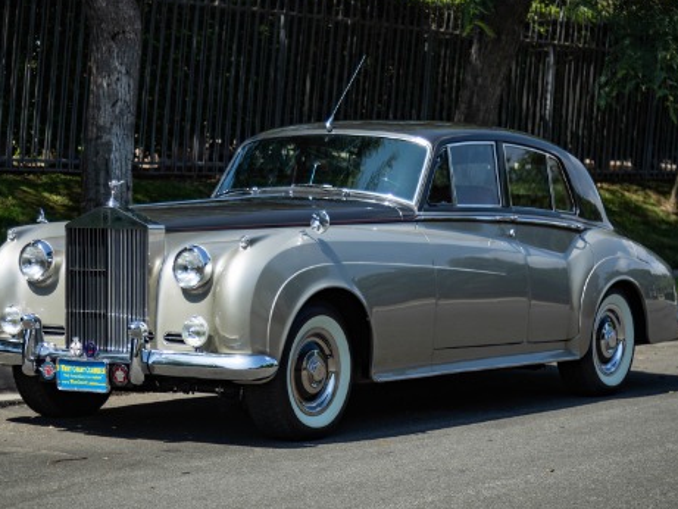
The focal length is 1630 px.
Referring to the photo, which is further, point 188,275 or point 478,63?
point 478,63

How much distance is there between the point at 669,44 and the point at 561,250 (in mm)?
6352

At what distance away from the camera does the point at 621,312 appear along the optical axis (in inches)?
445

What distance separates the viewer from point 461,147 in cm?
1026

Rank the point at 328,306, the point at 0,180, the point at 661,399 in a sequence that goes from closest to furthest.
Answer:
1. the point at 328,306
2. the point at 661,399
3. the point at 0,180

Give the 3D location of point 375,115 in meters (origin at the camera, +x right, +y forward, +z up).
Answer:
(0.48, 21.12, 1.80)

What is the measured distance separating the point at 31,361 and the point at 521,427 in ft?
9.43

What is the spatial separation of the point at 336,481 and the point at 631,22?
34.0 feet

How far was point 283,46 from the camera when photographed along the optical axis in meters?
19.4

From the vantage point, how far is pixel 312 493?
7.35 meters

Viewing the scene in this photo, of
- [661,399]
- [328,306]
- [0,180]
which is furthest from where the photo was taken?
[0,180]

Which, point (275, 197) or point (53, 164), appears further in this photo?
point (53, 164)

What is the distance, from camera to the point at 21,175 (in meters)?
17.1

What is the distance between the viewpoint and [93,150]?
14256 mm

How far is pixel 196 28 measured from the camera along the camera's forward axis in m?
18.4

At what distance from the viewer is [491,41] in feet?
58.7

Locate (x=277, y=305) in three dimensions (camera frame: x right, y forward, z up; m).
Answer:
(-0.32, 8.44, -0.26)

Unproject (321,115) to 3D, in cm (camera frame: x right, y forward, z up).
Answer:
(-22, 2007, 172)

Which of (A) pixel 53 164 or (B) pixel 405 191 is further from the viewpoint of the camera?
(A) pixel 53 164

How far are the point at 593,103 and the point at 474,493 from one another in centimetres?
1798

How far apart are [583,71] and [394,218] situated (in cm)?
1560

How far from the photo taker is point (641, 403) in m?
10.7

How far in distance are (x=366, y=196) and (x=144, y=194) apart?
27.0ft
